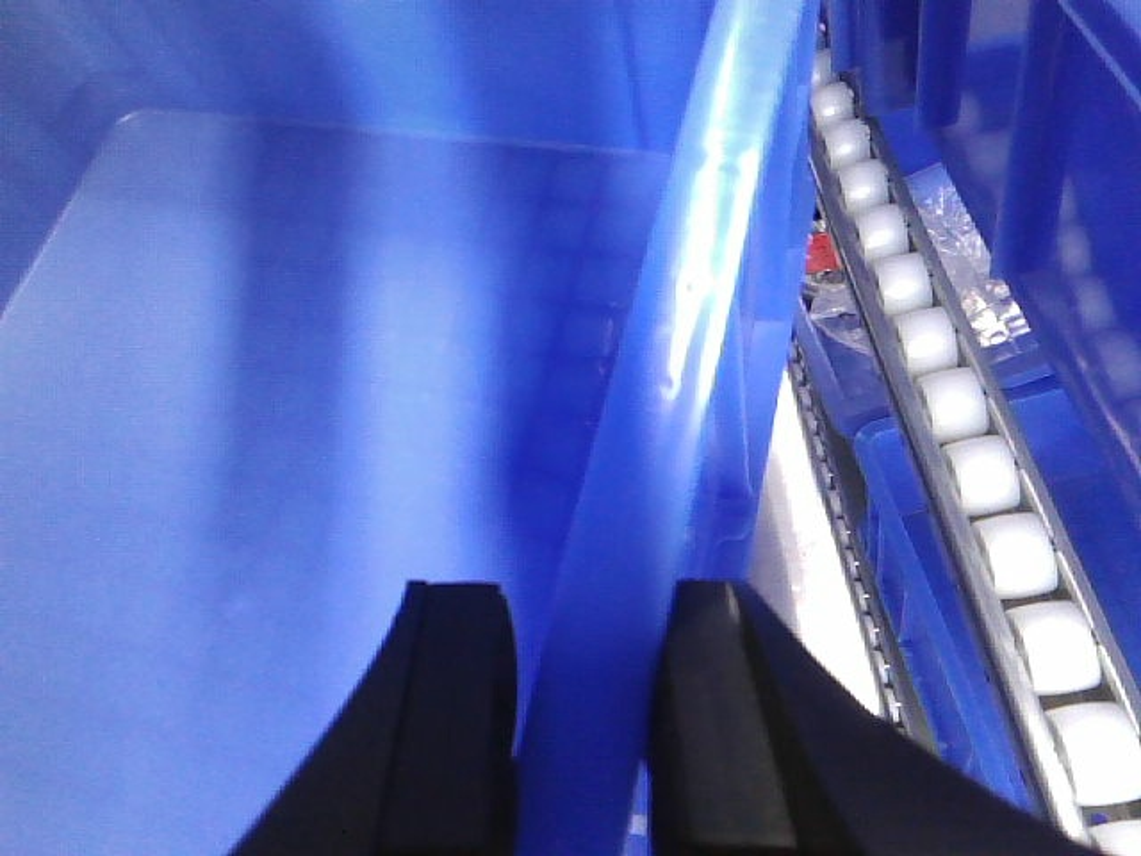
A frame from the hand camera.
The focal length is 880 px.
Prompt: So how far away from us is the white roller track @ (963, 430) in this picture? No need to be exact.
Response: 15 in

